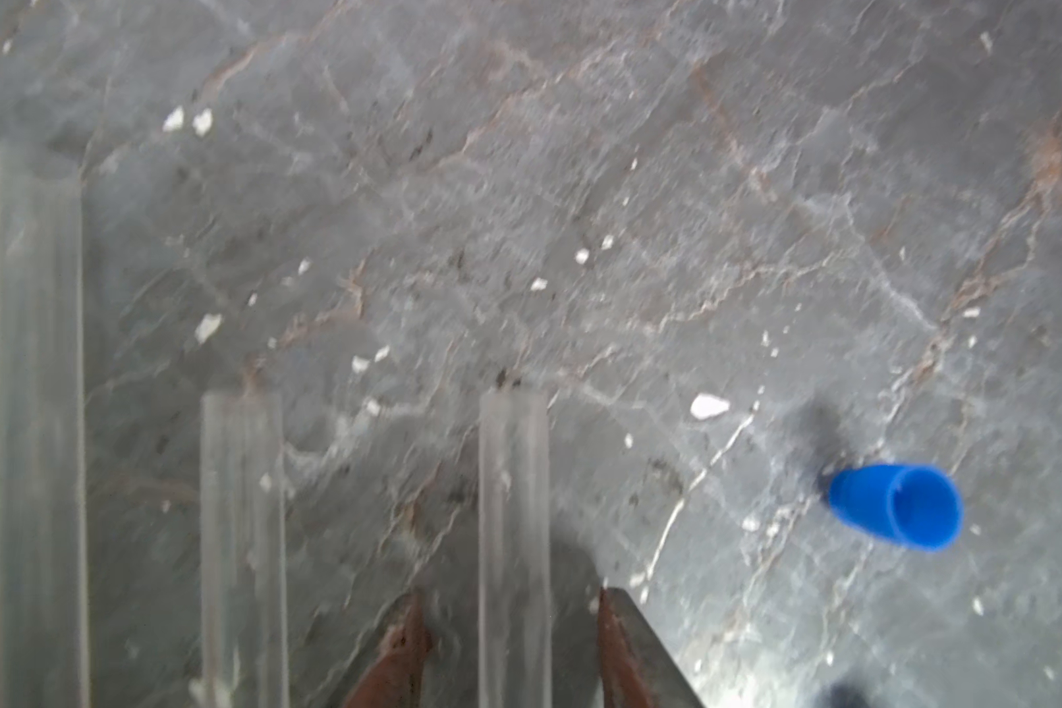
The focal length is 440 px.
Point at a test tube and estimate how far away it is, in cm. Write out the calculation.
Location: (516, 681)
Edges: (479, 586), (549, 586)
Apparent span = 549 - 479 = 70 px
Actual span ≈ 1.6 cm
Depth = focal length × actual span / apparent span = 440 × 1.6 / 70 = 10.1 cm
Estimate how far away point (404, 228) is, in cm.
11.2
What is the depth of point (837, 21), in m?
0.126
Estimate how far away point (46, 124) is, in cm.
11.3
